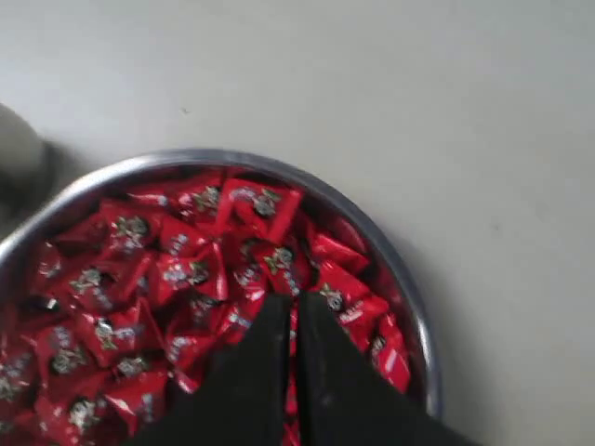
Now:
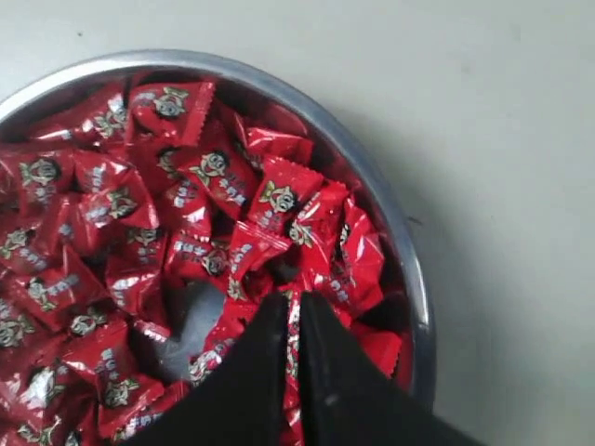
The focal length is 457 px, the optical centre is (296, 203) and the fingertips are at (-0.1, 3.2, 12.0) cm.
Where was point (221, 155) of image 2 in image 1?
[291, 252]
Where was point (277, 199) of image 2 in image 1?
[328, 300]
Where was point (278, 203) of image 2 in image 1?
[328, 303]
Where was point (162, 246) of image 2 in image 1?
[217, 314]
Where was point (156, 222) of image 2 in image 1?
[224, 295]
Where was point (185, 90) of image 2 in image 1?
[278, 195]
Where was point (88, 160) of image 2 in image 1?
[175, 226]
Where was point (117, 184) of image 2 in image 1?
[195, 253]
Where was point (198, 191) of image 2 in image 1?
[261, 276]
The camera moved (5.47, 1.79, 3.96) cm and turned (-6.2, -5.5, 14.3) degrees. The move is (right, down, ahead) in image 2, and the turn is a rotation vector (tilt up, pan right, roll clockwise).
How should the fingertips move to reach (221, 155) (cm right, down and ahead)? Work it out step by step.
Same point in image 1: (291, 252)
Lens distortion: small
With the camera's turn undone = (291, 252) rotated by (6.2, 5.5, -14.3) degrees = (341, 197)
Shift in x = 341 - 221 = 120 px
Pixels from centre = 341 - 296 = 45 px
Depth = (focal length × move right - pixels from centre × move ahead) / shift = (457 × 5.47 - 45 × 3.96) / 120 = (2499.79 - 178.2) / 120 = 2321.59 / 120 = 19.3 cm
Right of the camera = (x - centre x) × depth / focal length = (221 - 296) × 19.3 / 457 = -3.2 cm
Down from the camera = (y - centre y) × depth / focal length = (155 - 203) × 19.3 / 457 = -2.0 cm
From the fingertips = (right, down, depth) - fingertips = (-3.2, -2.0, 19.3) - (-0.1, 3.2, 12.0) = (-3.1, -5.2, 7.3) cm
Between the fingers? no
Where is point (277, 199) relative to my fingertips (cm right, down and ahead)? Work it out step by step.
Same point in image 1: (328, 300)
Lens distortion: small
With the camera's turn undone = (328, 300) rotated by (6.2, 5.5, -14.3) degrees = (388, 234)
Shift in x = 388 - 277 = 111 px
Pixels from centre = 388 - 296 = 92 px
Depth = (focal length × move right - pixels from centre × move ahead) / shift = (457 × 5.47 - 92 × 3.96) / 111 = (2499.79 - 364.32) / 111 = 2135.47 / 111 = 19.2 cm
Right of the camera = (x - centre x) × depth / focal length = (277 - 296) × 19.2 / 457 = -0.8 cm
Down from the camera = (y - centre y) × depth / focal length = (199 - 203) × 19.2 / 457 = -0.2 cm
From the fingertips = (right, down, depth) - fingertips = (-0.8, -0.2, 19.2) - (-0.1, 3.2, 12.0) = (-0.7, -3.4, 7.2) cm
Between the fingers? no
